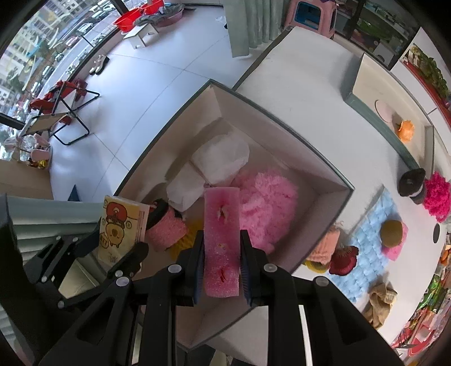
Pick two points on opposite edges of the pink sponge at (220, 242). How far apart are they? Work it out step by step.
Real size ~ 2.1 cm
Opposite edges: (204, 242), (240, 242)
Apparent size = 240 - 204 = 36 px
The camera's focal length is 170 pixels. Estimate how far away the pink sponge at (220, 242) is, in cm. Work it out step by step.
Distance = focal length * real size / apparent size = 170 * 2.1 / 36 = 9.9 cm
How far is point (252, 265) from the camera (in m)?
0.078
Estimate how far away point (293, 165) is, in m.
0.217
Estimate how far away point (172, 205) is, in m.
0.230
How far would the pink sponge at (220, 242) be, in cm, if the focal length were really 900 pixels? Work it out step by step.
Distance = focal length * real size / apparent size = 900 * 2.1 / 36 = 52.5 cm
